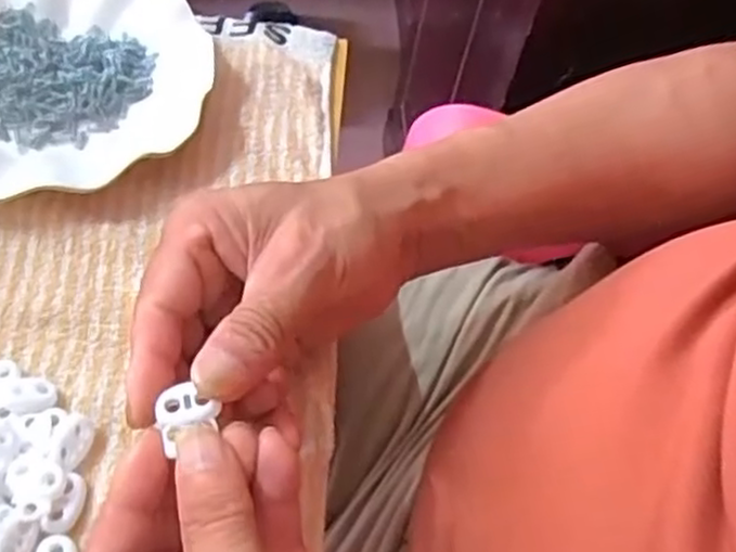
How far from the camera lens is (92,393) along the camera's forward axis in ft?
1.041

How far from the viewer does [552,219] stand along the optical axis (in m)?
0.363

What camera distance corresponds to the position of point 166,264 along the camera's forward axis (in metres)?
0.279

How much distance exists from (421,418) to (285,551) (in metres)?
0.156

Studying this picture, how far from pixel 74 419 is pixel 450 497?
147mm

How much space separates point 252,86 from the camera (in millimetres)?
440

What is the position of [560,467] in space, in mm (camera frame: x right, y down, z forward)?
(60, 60, 271)

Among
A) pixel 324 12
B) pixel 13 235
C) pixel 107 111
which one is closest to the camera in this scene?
pixel 13 235

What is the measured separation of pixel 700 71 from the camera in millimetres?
401

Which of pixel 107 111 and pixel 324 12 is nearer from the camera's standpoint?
pixel 107 111

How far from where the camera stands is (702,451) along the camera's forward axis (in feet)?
0.803

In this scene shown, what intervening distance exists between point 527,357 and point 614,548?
90 mm

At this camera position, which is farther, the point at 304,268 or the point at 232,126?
the point at 232,126

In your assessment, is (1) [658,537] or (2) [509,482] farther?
(2) [509,482]

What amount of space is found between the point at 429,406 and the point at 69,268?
18.8cm

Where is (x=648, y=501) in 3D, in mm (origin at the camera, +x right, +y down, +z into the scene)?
(78, 63, 247)

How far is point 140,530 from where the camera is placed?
0.812 feet

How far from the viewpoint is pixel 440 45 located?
84.8 cm

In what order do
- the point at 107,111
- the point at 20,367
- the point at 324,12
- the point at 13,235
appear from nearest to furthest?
the point at 20,367 → the point at 13,235 → the point at 107,111 → the point at 324,12

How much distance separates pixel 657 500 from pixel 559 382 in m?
0.062

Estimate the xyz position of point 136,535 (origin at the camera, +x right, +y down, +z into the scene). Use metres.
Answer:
(-0.073, 0.080, 0.247)

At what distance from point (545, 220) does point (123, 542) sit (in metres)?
0.222

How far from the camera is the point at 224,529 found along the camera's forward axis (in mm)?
231
